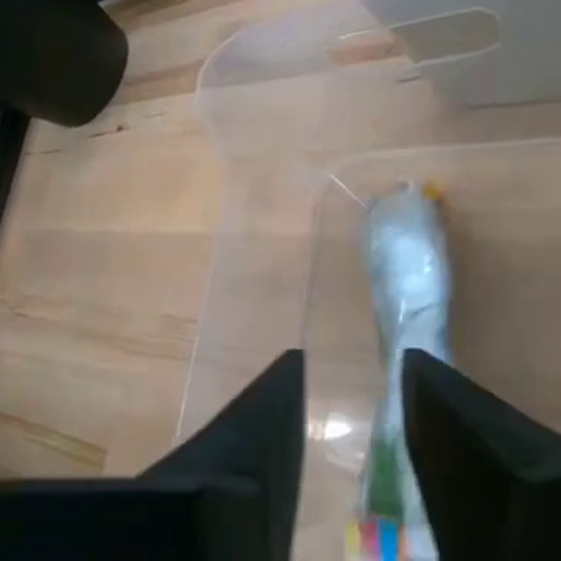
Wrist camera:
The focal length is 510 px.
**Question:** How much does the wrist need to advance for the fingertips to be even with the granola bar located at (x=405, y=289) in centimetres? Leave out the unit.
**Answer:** 7.1

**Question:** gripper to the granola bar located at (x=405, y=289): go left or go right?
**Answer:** right

